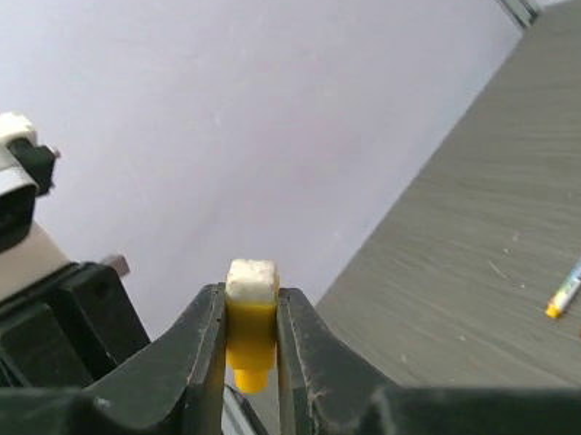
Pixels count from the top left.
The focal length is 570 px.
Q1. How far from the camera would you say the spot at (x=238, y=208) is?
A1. ~31.4 inches.

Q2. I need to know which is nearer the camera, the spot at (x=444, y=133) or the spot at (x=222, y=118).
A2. The spot at (x=222, y=118).

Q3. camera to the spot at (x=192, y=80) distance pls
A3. ~29.6 inches.

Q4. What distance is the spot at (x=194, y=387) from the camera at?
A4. ~3.2 inches.

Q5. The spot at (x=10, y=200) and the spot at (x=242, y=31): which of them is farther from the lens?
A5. The spot at (x=242, y=31).

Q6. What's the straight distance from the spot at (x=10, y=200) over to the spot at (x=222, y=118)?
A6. ~23.1 inches.

